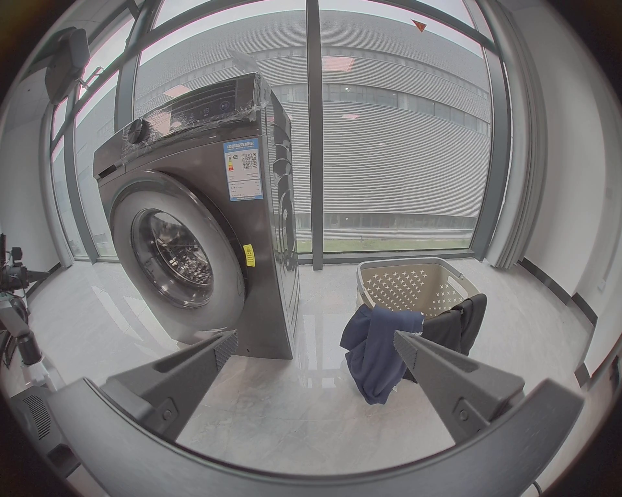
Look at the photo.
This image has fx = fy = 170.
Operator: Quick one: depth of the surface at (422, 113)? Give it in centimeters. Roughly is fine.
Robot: 79cm
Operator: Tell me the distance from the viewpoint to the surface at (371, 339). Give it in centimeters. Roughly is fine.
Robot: 35cm
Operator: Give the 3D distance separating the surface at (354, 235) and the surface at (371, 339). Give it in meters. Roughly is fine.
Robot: 0.92m
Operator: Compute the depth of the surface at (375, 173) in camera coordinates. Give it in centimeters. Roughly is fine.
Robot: 100cm
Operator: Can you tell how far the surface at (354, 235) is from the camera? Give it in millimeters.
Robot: 1203mm
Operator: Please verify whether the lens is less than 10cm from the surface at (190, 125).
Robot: no
